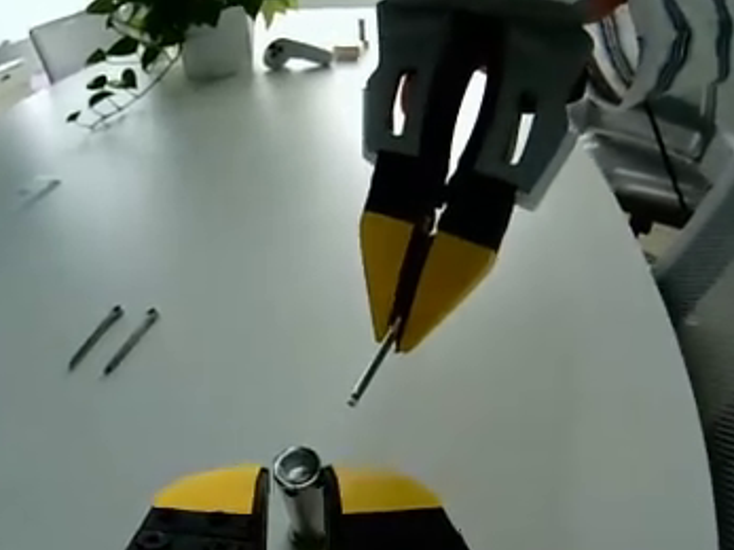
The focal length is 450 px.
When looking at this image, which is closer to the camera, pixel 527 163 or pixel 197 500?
pixel 197 500

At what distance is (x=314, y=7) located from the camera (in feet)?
6.707

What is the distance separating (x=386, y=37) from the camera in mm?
151

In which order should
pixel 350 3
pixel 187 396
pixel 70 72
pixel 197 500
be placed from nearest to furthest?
pixel 197 500 → pixel 187 396 → pixel 70 72 → pixel 350 3

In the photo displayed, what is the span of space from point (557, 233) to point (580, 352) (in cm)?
11.8

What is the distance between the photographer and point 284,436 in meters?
0.191

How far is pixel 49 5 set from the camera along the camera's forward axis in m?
2.264

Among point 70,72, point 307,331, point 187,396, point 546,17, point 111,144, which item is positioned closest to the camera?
point 546,17

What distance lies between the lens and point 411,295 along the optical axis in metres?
0.162

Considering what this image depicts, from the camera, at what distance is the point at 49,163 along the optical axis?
0.450 meters

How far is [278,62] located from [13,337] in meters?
0.664

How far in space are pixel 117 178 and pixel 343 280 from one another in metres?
0.290

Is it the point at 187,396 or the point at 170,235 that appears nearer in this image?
the point at 187,396

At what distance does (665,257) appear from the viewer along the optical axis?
0.924 ft

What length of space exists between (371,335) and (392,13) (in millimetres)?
160

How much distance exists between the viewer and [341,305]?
25.9 centimetres

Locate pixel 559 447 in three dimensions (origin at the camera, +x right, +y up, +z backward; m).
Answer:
(0.094, -0.080, -0.186)

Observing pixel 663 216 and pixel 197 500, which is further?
pixel 663 216

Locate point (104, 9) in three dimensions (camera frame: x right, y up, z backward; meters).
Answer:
(-0.415, 0.449, -0.548)

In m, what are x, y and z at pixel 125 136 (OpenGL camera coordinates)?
(-0.307, 0.183, -0.497)

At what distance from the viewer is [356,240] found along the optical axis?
0.310m

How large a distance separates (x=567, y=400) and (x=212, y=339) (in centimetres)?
19.4
